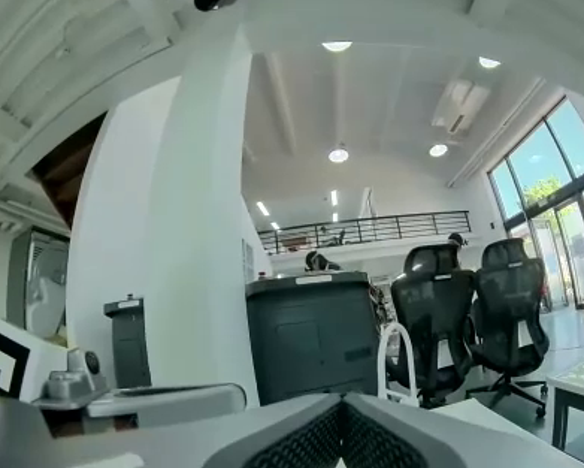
| far object the surface at (293,259) vs the dark cabinet @ (311,331) | the surface at (293,259) |
| the surface at (401,133) range from camera | 19 ft |
| proximity winner the surface at (511,274) vs the surface at (427,225) | the surface at (511,274) |
| the surface at (148,159) observed depth | 5 ft |
| true distance the surface at (293,259) to the dark cabinet @ (311,331) | 15 ft |
